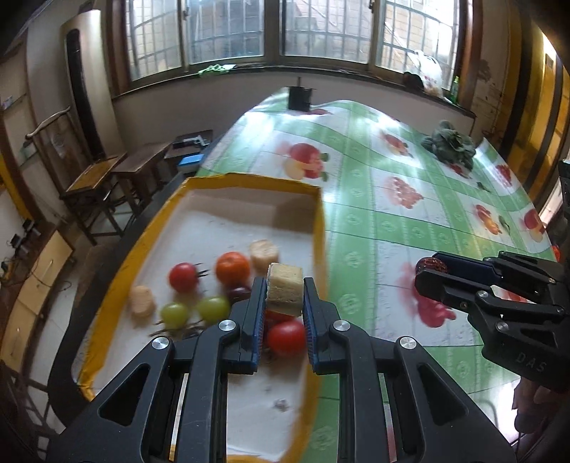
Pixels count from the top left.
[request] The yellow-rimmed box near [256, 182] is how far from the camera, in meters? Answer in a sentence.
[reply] The yellow-rimmed box near [256, 182] lies at roughly 0.273 m from the camera.
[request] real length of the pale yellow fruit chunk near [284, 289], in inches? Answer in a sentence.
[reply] In real life, the pale yellow fruit chunk near [284, 289] is about 1.0 in long.
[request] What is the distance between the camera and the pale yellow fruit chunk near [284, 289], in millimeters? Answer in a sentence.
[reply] The pale yellow fruit chunk near [284, 289] appears at a camera distance of 106 mm.
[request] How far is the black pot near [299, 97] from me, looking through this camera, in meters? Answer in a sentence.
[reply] Along the camera's viewing axis, the black pot near [299, 97] is 0.443 m out.
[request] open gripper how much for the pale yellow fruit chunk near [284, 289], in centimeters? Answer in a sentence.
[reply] A grasp on the pale yellow fruit chunk near [284, 289] requires a jaw opening of about 1.8 cm.
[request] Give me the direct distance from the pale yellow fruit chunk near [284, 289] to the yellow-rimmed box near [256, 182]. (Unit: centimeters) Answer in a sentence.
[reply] The distance separating the pale yellow fruit chunk near [284, 289] and the yellow-rimmed box near [256, 182] is roughly 19.4 cm.
